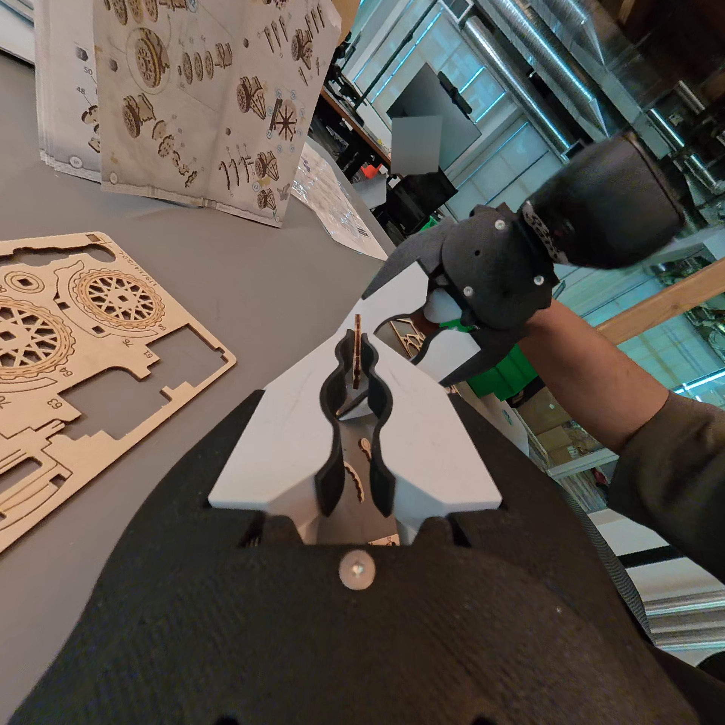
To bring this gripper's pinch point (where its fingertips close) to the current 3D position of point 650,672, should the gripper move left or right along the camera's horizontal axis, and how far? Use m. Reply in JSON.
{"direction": "right", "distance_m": 0.041}

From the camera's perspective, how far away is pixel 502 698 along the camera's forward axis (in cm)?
3.8

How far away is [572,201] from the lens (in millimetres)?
106

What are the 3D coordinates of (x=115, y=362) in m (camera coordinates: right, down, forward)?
(-0.100, 0.000, 0.124)

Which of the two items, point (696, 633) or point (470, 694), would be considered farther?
point (696, 633)

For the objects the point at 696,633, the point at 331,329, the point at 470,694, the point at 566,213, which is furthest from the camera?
the point at 696,633

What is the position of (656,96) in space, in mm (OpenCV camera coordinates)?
(3095, -2804, 3207)

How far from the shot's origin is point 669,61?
10.233 ft

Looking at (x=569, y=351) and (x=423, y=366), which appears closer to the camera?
(x=423, y=366)

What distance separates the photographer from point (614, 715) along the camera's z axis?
37 mm

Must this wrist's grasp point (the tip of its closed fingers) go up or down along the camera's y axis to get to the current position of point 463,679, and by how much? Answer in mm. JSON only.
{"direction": "down", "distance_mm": 56}

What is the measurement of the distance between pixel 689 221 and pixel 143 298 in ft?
18.944

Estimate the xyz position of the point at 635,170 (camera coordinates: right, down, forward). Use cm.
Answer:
(8.7, -6.2, 9.7)

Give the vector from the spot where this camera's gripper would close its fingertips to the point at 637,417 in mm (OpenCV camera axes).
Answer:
(267, 68, 144)

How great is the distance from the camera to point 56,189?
0.149 meters

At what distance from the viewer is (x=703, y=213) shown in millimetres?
3328

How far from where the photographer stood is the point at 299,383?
9.8 cm

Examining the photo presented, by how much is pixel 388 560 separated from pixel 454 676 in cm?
1.6

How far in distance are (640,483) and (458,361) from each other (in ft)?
0.838

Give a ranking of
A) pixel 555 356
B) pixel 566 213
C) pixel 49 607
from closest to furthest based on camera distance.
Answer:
pixel 49 607 → pixel 566 213 → pixel 555 356

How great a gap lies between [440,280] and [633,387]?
9.72 inches

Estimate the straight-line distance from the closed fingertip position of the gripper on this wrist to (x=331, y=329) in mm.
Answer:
121

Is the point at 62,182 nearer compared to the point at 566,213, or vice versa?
the point at 566,213

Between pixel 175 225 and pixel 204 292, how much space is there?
0.054m

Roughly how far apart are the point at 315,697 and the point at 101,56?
8.91 inches

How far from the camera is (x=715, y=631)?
5.440 ft

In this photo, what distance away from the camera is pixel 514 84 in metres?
4.938
